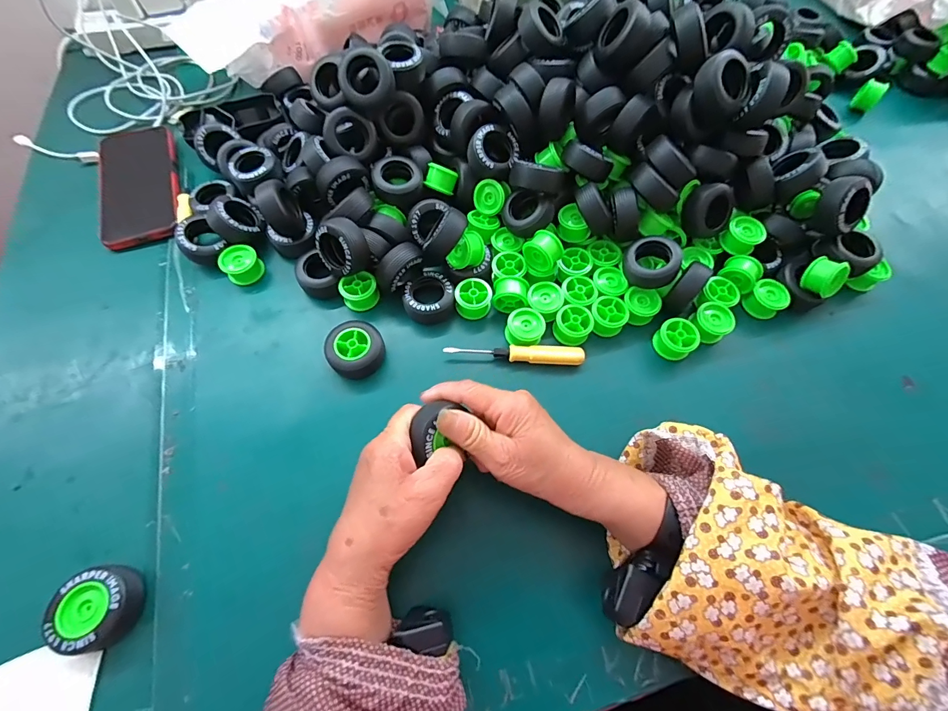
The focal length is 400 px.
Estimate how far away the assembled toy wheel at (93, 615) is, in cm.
26.6
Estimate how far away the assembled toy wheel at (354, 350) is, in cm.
35.7
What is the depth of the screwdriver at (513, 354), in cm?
36.5
